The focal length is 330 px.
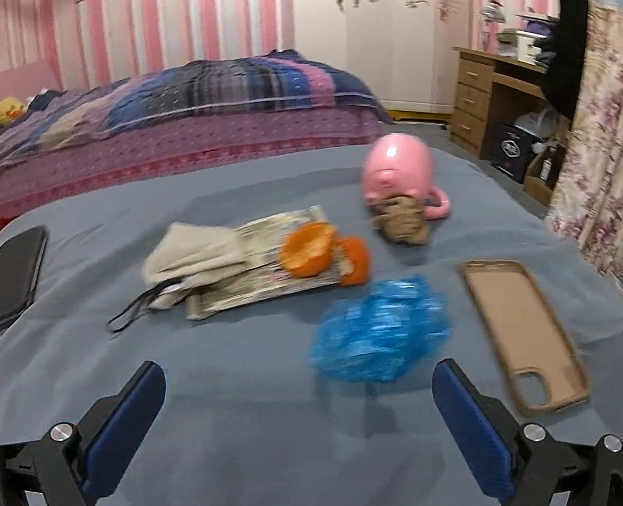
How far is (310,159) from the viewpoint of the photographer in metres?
0.429

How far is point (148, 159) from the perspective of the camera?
3.463 feet

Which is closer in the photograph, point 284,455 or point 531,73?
point 284,455

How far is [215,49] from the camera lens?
8.072 ft

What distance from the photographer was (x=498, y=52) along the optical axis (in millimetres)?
1823

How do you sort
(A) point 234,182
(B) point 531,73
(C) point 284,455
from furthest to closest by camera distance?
1. (B) point 531,73
2. (A) point 234,182
3. (C) point 284,455

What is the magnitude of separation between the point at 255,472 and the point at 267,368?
6.8cm

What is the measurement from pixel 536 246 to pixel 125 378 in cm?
39.3

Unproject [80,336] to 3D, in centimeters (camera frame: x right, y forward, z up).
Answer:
(-17.9, 20.2, -6.2)

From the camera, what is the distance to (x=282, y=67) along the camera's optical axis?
1.245m

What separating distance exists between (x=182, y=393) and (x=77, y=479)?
0.138 m

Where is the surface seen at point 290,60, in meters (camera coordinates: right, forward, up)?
(-0.107, 1.673, 1.123)

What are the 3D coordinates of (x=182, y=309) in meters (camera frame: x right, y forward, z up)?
(-0.096, 0.229, -0.041)

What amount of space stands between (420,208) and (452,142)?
89.66 inches

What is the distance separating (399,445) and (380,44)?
2.751 metres

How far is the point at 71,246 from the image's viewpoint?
0.950ft

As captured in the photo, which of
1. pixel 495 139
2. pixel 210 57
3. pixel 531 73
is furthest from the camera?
pixel 210 57

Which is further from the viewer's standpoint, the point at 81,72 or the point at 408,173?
the point at 81,72

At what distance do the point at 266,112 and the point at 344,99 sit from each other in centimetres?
28.6

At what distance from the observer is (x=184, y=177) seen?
1.358 feet

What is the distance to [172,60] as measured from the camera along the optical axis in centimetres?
240.9

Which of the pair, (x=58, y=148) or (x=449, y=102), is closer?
(x=58, y=148)

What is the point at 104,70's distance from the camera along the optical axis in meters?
2.244
